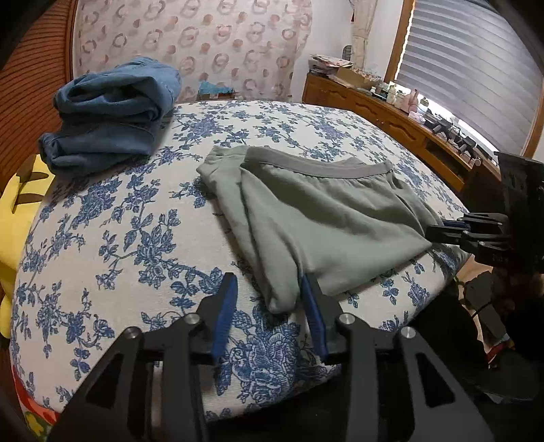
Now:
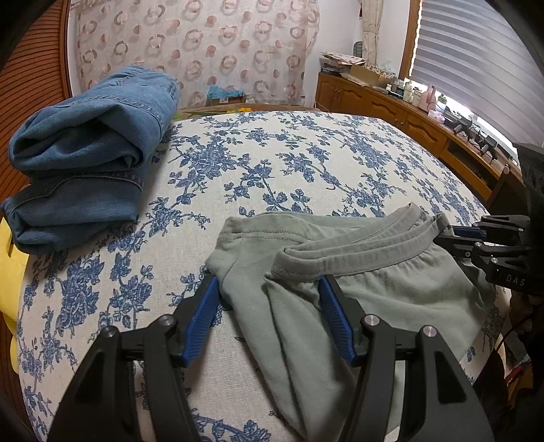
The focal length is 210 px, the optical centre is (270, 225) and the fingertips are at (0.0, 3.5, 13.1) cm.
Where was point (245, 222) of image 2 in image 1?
[226, 149]
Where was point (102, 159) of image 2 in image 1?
[134, 111]
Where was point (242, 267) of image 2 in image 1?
[223, 173]
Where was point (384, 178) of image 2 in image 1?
[338, 146]
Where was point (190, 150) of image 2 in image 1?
[189, 121]
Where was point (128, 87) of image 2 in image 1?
[148, 70]
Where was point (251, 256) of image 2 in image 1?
[229, 168]
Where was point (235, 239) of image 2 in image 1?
[218, 158]
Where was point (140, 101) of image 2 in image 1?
[160, 79]
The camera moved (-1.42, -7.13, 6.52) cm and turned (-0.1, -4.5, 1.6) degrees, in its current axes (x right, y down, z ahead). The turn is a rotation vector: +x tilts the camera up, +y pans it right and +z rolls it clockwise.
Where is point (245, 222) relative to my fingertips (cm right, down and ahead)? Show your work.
Same point in image 1: (226, 149)
Lens distortion: too large to triangulate
Estimated depth ~ 13.8 cm
Right of the camera = (x - centre x) * depth / focal length = (245 - 270) * 13.8 / 210 = -1.6 cm
Down from the camera = (y - centre y) * depth / focal length = (222 - 225) * 13.8 / 210 = -0.2 cm
Offset = (right, down, depth) - fingertips = (-1.6, -0.2, 13.8) - (0.0, 3.5, 13.1) = (-1.6, -3.7, 0.7) cm
Would the fingertips close on that exact spot? no
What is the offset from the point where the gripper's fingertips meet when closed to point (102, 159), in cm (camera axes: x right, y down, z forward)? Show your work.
Same point in image 1: (134, 111)
Lens distortion: too large to triangulate
Estimated depth ~ 11.1 cm
Right of the camera ~ -12.3 cm
Down from the camera ~ -4.8 cm
Offset = (right, down, depth) - fingertips = (-12.3, -4.8, 11.1) - (0.0, 3.5, 13.1) = (-12.3, -8.3, -2.0) cm
Would the fingertips close on that exact spot? no
